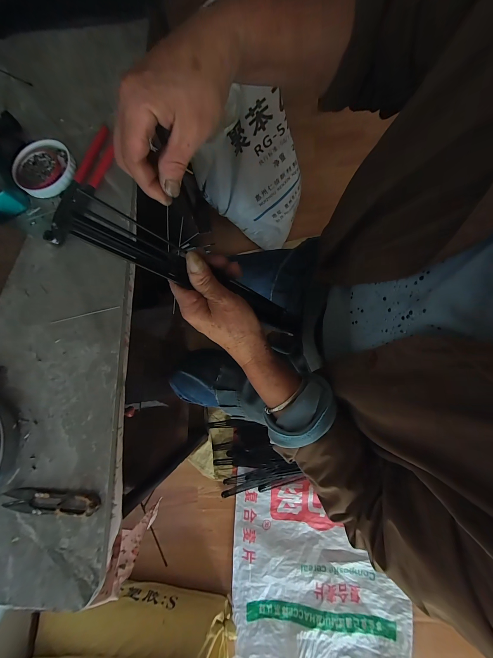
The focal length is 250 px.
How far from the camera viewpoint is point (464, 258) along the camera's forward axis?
158 millimetres

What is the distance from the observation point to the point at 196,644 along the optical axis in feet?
2.553

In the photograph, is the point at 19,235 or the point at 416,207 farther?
the point at 19,235

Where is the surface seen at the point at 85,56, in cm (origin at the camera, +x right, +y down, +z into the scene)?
(-28.1, -47.4, 43.9)

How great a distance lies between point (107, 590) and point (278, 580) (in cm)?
90.9

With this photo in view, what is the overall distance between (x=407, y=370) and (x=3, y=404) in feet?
1.511

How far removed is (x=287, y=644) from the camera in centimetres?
87.9

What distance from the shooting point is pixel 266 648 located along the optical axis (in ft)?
2.862

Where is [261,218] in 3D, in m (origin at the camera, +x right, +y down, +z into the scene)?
(0.066, -0.471, 1.068)

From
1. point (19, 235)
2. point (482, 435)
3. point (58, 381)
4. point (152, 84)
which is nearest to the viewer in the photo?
point (482, 435)

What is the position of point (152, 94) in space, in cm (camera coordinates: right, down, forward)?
(-6.6, -16.4, 17.5)

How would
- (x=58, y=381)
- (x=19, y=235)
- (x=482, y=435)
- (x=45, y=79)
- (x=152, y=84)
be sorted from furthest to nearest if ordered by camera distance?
(x=45, y=79) → (x=19, y=235) → (x=58, y=381) → (x=152, y=84) → (x=482, y=435)

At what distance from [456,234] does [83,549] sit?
0.454m

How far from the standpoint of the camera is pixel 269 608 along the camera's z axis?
3.012 feet

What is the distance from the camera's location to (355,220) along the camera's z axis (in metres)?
0.249

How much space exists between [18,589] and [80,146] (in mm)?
598

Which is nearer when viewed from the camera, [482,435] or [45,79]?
[482,435]

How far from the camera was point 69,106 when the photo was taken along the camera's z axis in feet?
1.376

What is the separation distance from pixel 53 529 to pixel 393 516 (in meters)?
0.361

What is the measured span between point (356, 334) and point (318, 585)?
44.20 inches

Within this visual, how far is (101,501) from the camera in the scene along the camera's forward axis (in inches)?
11.61

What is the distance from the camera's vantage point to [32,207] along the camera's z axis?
386 millimetres

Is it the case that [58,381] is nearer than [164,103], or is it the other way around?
[164,103]
